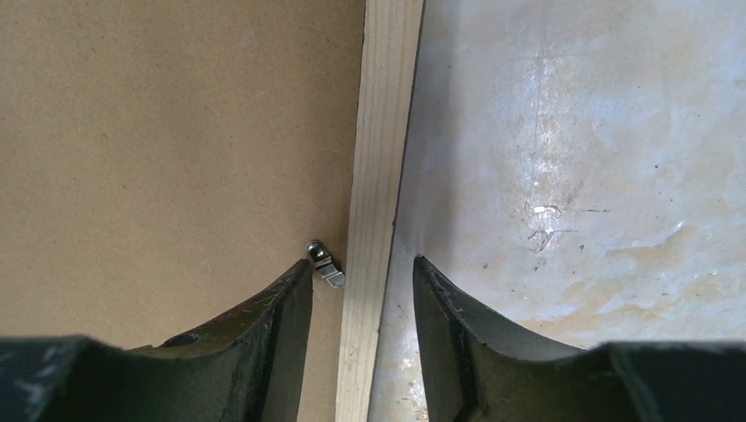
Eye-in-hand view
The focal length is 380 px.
The gap between the jaw tips and the small metal clip located at (319, 254) is about 1.8 cm.
